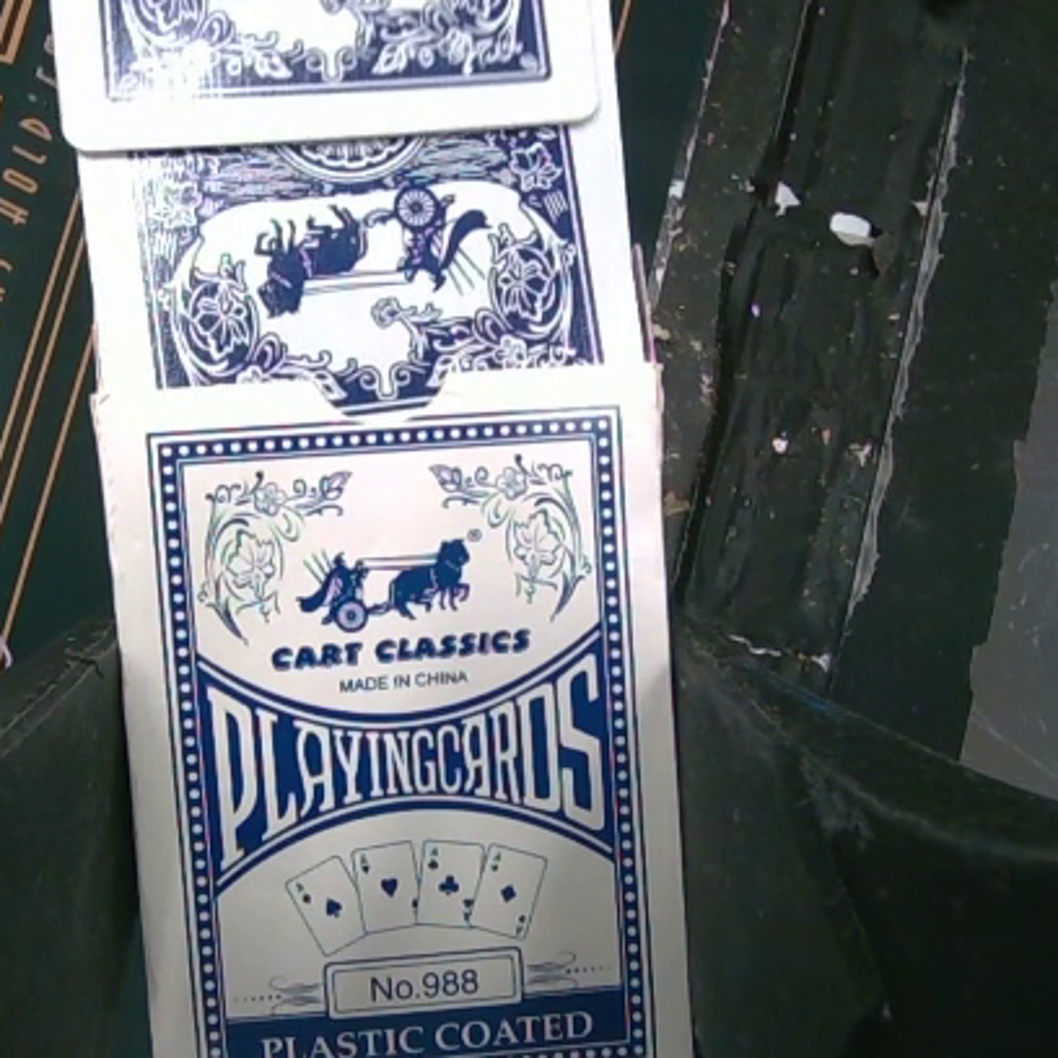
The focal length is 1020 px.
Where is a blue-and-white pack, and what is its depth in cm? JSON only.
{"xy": [395, 623], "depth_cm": 11.7}
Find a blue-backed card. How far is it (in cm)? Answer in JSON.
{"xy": [239, 6], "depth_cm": 11.8}
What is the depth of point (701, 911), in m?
0.032
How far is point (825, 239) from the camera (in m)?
0.396
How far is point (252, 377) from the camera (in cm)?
11.7
